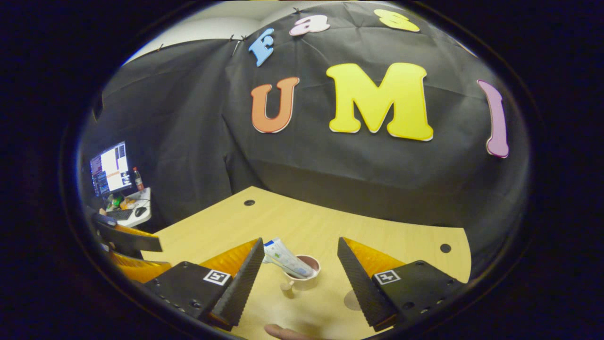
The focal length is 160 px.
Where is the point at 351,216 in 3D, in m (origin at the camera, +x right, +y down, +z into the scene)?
(0.189, 0.182, 0.553)

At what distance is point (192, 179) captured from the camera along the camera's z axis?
33.44 inches

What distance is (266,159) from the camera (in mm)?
746

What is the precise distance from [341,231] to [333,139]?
37.9cm

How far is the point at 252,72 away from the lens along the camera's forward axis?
69.5 centimetres

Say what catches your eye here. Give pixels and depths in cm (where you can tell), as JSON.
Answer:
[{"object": "pale round coaster", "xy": [351, 300]}, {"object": "monitor", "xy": [111, 168]}, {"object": "tube", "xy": [284, 256]}, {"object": "cup", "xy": [306, 283], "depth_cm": 24.9}]

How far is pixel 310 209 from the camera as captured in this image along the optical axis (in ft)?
1.998

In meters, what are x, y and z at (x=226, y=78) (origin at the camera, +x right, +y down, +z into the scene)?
(-0.538, -0.773, 0.747)

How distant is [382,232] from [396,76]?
618 millimetres

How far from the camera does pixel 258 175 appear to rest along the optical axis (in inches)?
31.83

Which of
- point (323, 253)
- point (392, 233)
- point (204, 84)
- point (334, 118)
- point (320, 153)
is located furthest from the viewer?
point (204, 84)

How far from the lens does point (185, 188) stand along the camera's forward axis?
0.837 meters

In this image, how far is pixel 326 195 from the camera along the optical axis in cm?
62.0

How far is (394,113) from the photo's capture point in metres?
0.388

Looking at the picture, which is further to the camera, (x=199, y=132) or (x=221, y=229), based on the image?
(x=199, y=132)

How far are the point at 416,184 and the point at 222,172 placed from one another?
1016mm

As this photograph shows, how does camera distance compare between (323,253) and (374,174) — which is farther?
(374,174)

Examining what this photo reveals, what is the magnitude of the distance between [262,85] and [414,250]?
107.5 cm
